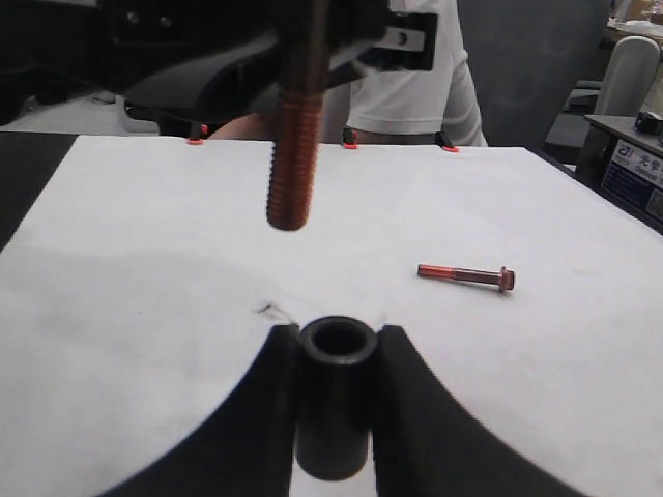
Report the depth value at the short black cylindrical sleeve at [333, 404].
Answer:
103 mm
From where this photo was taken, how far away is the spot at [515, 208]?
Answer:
550 mm
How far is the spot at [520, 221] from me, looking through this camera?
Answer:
522 mm
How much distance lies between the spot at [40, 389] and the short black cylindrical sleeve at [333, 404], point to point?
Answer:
218 mm
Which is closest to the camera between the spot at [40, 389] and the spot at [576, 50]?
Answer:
the spot at [40, 389]
